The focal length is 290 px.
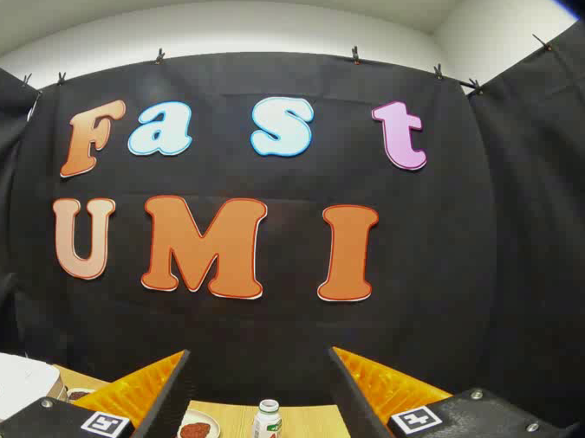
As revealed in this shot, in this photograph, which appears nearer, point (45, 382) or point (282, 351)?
point (45, 382)

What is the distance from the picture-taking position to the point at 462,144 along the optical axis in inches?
33.70

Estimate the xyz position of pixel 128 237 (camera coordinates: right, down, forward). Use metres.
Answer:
(-0.466, 0.057, 0.700)

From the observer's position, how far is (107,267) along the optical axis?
68.1 centimetres

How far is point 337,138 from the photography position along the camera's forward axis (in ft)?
2.63

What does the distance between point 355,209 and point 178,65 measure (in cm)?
83.6

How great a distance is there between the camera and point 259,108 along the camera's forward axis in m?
0.80

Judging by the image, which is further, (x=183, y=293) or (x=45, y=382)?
(x=183, y=293)

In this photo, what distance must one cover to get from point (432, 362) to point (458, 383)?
0.605ft

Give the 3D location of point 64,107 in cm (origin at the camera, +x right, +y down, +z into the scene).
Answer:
(-86.2, -52.0, 73.6)

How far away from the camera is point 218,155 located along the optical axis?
76.3cm

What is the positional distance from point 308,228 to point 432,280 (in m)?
0.41

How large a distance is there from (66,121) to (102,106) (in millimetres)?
170

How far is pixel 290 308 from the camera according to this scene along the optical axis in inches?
27.55

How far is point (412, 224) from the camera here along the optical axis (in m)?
0.77

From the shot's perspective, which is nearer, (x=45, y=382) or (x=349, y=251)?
(x=45, y=382)

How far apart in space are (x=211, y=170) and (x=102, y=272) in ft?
1.58

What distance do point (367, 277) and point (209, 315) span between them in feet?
1.46

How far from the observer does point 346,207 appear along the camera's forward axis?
0.76m

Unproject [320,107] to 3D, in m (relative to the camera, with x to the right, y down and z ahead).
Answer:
(0.096, -0.398, 0.819)

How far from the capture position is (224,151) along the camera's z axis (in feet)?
2.52
